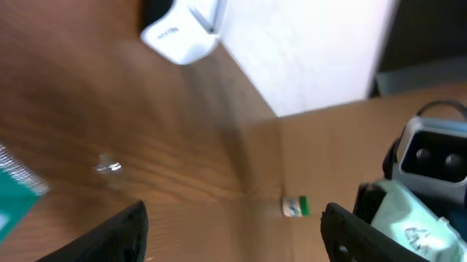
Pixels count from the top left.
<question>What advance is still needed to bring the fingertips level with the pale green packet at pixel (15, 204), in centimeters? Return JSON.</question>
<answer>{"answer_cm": 4.3}</answer>
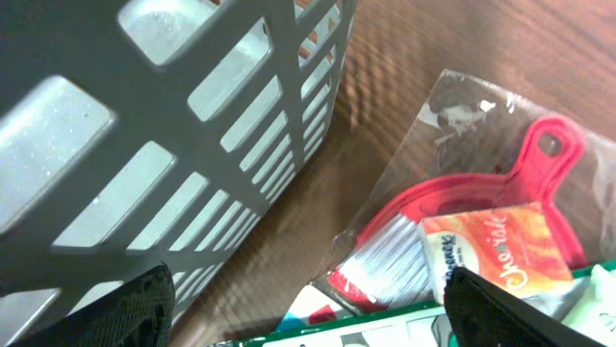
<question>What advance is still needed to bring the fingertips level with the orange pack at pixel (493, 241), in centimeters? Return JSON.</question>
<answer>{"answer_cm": 8.5}</answer>
